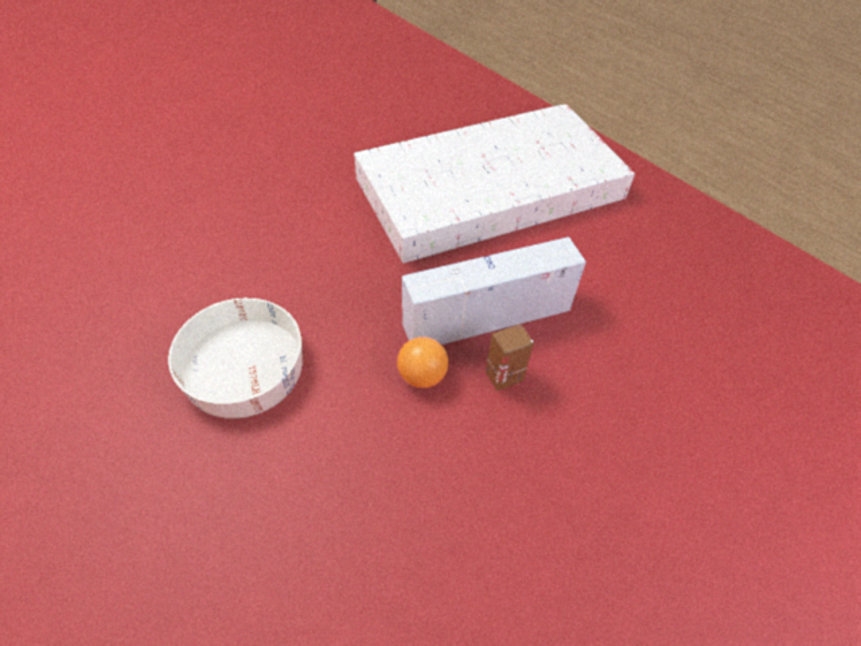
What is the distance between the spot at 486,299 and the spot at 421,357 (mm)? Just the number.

72

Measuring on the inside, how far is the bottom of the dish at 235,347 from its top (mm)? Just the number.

25

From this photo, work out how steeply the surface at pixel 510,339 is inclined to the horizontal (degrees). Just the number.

0

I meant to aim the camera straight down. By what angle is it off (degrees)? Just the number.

38

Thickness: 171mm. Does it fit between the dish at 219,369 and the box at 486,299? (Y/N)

N.

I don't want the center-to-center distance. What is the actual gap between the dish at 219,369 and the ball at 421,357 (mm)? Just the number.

76

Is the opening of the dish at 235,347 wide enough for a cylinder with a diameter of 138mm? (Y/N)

N.

